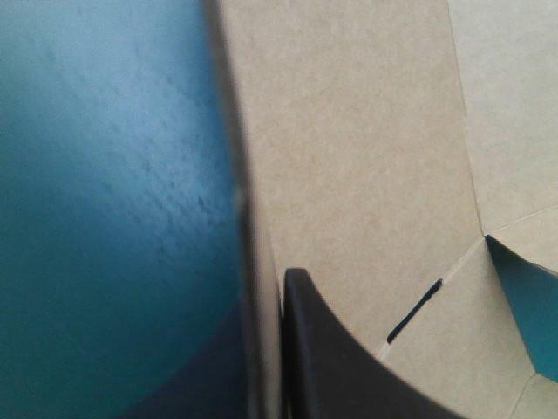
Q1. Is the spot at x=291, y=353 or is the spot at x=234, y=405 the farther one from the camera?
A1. spot at x=291, y=353

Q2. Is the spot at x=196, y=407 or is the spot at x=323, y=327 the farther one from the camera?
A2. spot at x=323, y=327

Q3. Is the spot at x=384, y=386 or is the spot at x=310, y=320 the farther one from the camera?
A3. spot at x=310, y=320

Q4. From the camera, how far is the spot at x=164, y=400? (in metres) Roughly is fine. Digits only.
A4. 0.06

